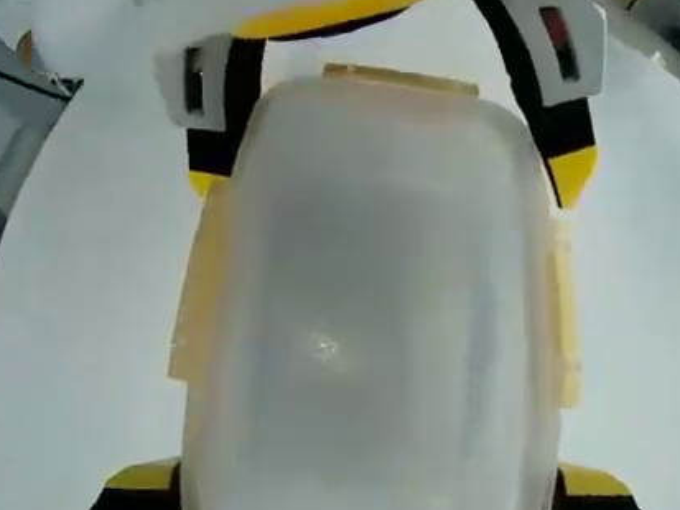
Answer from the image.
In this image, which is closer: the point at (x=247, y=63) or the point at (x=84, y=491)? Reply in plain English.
The point at (x=247, y=63) is in front.
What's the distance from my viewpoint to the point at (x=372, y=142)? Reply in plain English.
It's 11.9 centimeters away.
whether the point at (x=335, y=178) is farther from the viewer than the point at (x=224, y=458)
yes
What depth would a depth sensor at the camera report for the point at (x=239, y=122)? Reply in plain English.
Close to 11.3 centimeters.
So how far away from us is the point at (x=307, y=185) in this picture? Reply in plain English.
The camera is 11.5 centimeters from the point at (x=307, y=185).
